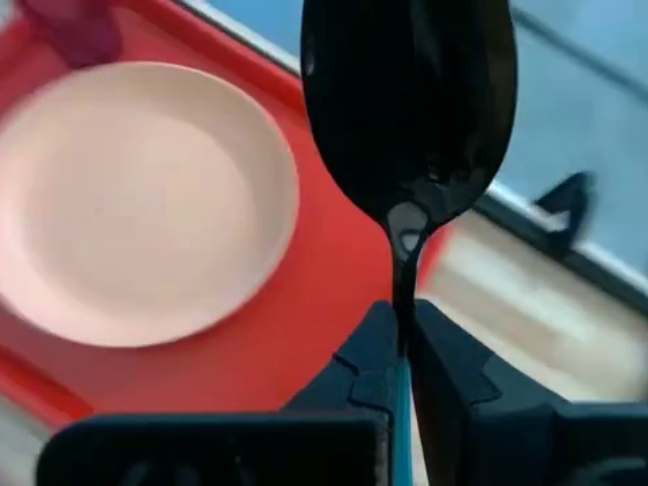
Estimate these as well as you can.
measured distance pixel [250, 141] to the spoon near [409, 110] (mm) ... 336
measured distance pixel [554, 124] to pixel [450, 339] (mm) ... 1669
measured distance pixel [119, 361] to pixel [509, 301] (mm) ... 348
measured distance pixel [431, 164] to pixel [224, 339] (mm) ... 318
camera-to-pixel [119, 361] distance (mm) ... 368
